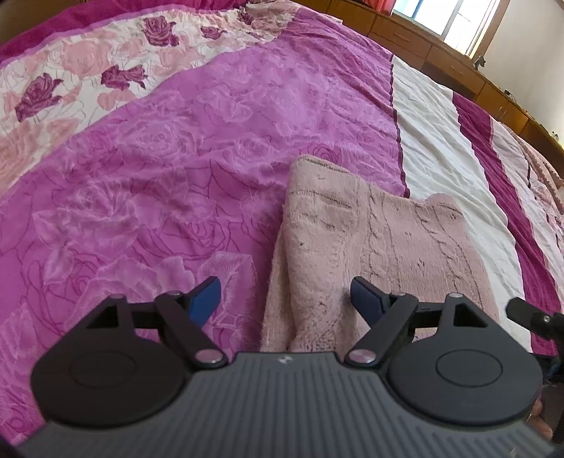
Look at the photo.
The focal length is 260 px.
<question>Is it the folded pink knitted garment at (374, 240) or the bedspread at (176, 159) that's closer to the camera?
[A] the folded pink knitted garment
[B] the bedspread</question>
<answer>[A] the folded pink knitted garment</answer>
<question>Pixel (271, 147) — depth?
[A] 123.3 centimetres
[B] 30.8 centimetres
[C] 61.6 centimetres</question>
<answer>[B] 30.8 centimetres</answer>
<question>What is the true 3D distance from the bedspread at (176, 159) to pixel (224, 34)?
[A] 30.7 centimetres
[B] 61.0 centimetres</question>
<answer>[B] 61.0 centimetres</answer>
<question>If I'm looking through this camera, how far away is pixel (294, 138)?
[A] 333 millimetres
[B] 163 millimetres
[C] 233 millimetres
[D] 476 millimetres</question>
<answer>[A] 333 millimetres</answer>
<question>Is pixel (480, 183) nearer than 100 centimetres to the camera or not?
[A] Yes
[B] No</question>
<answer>[A] Yes</answer>
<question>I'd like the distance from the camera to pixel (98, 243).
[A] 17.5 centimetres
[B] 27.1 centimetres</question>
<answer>[A] 17.5 centimetres</answer>
